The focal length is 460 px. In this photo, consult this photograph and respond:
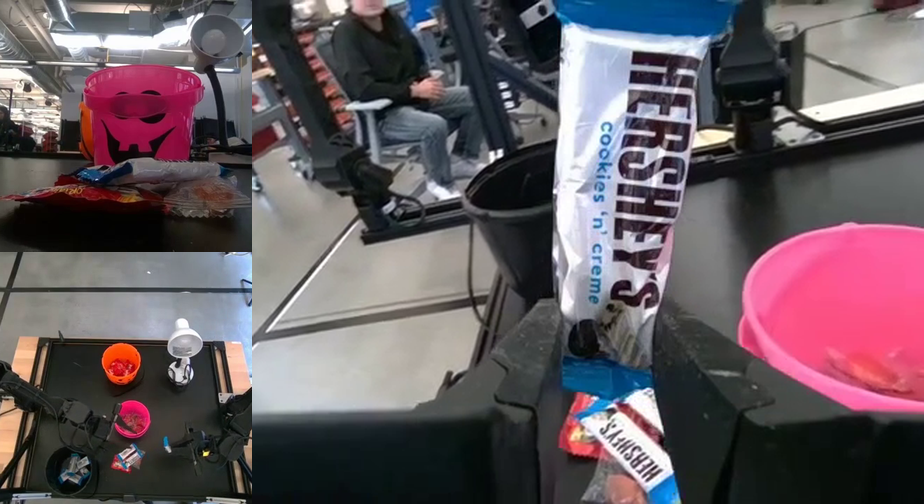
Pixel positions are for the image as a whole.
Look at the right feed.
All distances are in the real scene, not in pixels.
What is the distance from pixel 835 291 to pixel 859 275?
0.061 ft

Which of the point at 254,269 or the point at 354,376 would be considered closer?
the point at 354,376

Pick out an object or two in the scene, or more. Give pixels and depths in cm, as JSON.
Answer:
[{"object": "wrapper", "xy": [608, 329], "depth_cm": 10.0}, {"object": "pinkish sweet", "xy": [871, 367], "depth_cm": 31.8}, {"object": "table", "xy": [748, 213], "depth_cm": 57.2}]

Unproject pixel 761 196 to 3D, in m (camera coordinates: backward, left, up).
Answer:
(-0.597, -0.223, 0.071)

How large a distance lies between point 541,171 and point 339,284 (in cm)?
221.4

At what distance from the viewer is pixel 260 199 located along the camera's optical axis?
399.1cm

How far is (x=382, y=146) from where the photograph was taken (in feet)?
8.253

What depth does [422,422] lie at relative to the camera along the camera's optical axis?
0.111 ft

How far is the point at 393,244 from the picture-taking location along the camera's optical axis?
8.641ft

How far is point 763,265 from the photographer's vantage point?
0.300 metres

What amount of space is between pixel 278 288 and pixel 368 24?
61.05 inches

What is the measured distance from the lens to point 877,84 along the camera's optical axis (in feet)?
9.713

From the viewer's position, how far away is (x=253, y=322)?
7.236ft

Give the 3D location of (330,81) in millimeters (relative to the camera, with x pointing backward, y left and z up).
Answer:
(-2410, 1420, 940)

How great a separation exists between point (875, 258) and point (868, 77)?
3461 mm

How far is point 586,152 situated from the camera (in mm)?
89

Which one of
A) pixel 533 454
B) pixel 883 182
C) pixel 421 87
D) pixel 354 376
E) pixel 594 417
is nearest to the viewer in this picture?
pixel 533 454

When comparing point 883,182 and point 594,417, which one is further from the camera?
point 883,182
